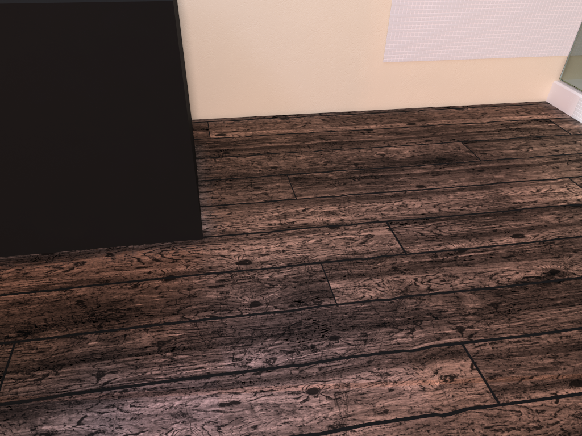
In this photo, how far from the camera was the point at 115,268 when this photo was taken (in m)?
1.64

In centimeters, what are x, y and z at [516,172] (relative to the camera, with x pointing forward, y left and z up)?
(223, -100, 29)

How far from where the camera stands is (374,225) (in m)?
1.87

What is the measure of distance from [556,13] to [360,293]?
6.82 feet

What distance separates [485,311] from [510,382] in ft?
0.84

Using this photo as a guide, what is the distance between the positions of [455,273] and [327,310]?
469mm

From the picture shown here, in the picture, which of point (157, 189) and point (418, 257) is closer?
point (157, 189)

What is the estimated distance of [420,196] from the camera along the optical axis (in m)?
2.05

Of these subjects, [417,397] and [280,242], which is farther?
[280,242]

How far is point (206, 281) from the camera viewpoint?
160 cm

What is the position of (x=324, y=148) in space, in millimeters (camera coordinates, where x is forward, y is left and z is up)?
(2393, -158, 427)

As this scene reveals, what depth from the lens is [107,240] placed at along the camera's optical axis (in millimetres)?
1709

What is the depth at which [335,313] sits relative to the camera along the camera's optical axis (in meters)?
1.50

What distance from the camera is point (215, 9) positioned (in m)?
2.33

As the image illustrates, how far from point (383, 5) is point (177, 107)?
1.49m

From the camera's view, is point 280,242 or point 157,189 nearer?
point 157,189

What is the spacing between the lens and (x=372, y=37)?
2.55 meters

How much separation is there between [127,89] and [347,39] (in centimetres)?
148

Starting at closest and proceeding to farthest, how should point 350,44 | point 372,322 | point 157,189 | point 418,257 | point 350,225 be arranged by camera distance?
point 372,322 < point 157,189 < point 418,257 < point 350,225 < point 350,44

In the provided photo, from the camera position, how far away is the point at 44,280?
159cm

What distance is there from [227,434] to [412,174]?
4.69 ft

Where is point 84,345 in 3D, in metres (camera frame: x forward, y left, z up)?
(1.38, 0.56, -0.29)

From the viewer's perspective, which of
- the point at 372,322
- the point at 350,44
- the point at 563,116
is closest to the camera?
the point at 372,322
